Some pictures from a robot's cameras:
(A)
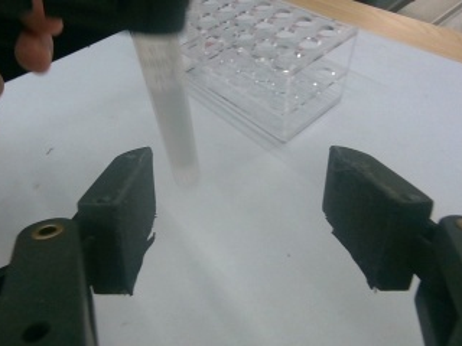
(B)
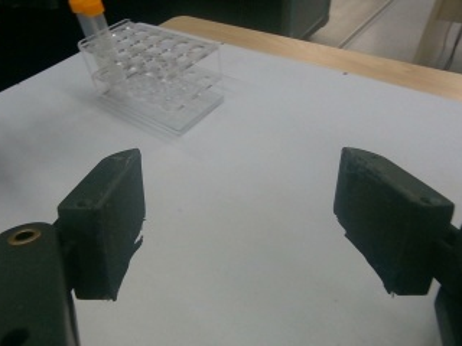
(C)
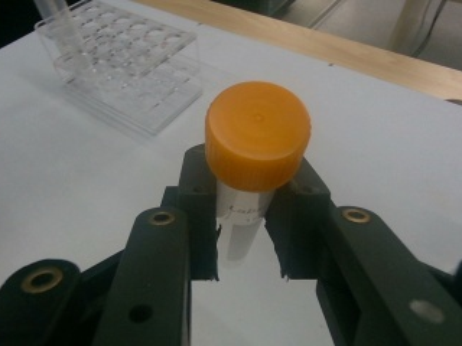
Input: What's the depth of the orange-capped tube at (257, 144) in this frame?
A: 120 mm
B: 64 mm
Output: B
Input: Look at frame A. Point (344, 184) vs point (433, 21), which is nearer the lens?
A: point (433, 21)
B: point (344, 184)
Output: B
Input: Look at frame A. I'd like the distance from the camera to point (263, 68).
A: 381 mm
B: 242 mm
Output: B
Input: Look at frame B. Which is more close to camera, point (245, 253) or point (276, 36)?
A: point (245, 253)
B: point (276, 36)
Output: A
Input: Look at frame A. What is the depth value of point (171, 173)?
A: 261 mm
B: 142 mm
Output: A
